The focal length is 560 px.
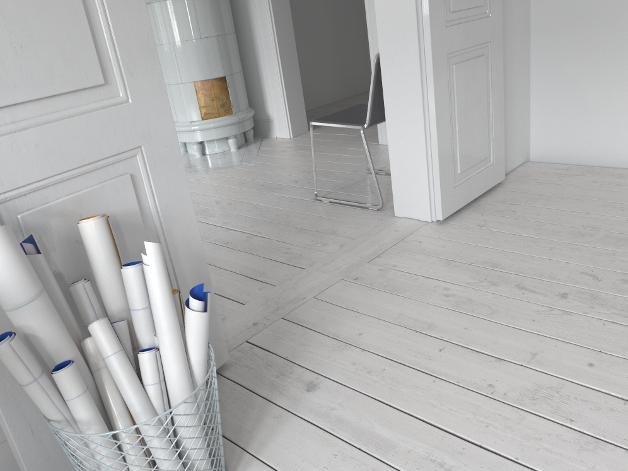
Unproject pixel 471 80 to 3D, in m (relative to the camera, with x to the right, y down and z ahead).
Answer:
(0.75, -0.74, 2.65)

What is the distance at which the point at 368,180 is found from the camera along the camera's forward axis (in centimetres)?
350

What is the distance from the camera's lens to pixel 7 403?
48.8 inches

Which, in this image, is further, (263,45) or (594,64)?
(263,45)

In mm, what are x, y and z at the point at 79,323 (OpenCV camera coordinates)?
(-571, 215, 1364)

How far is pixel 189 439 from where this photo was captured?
1.28 m

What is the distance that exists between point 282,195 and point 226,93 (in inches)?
62.8

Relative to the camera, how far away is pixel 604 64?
2.97 m

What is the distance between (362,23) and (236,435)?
19.9 ft

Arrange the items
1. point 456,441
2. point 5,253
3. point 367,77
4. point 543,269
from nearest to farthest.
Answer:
point 5,253 < point 456,441 < point 543,269 < point 367,77

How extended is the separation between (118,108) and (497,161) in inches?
85.2

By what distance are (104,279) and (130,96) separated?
0.47 meters

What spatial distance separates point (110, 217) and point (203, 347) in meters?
0.41

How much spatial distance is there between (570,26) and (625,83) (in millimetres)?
426

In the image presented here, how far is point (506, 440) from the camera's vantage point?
1371mm

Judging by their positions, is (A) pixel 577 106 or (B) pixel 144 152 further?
(A) pixel 577 106

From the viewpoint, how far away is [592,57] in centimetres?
300

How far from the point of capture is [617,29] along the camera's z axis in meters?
2.87

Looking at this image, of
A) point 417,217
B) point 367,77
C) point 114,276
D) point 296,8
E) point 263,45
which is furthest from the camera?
point 367,77

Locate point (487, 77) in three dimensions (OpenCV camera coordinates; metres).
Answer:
(0.87, -0.79, 2.78)

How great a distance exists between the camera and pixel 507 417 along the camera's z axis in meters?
1.44

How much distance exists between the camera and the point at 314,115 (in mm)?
5915
